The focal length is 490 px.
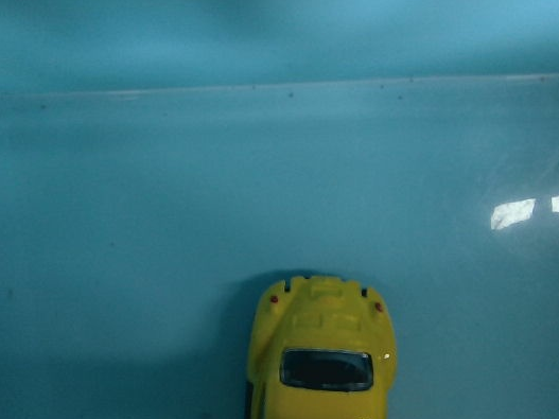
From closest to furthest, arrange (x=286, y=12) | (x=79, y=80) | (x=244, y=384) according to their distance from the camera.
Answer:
(x=286, y=12), (x=79, y=80), (x=244, y=384)

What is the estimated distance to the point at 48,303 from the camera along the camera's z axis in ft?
0.567

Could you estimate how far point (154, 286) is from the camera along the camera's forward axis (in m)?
0.172

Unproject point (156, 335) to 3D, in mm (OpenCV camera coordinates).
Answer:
(-44, 45, 174)

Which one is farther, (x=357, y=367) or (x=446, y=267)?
(x=446, y=267)

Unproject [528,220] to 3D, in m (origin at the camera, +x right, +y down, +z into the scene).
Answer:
(0.087, 0.004, 0.169)

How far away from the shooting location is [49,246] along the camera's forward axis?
0.560ft

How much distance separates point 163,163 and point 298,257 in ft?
0.184

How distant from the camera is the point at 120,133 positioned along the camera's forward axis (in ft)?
0.546

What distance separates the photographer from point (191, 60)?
142 millimetres

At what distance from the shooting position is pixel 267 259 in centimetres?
17.1

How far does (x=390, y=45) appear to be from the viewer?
13.5cm

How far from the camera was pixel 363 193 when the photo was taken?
169 millimetres

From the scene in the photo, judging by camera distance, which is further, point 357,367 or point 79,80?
point 79,80

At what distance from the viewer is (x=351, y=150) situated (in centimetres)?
16.7

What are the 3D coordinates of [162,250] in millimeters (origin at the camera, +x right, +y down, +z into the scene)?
(-41, 14, 171)

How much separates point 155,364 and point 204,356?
0.058 ft

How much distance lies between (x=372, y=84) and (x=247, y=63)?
1.77 inches

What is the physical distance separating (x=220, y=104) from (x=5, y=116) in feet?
0.235

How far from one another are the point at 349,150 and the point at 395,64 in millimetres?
32

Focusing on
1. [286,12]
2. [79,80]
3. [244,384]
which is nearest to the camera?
[286,12]

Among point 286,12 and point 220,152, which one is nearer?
point 286,12

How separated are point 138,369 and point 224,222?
6.2 centimetres
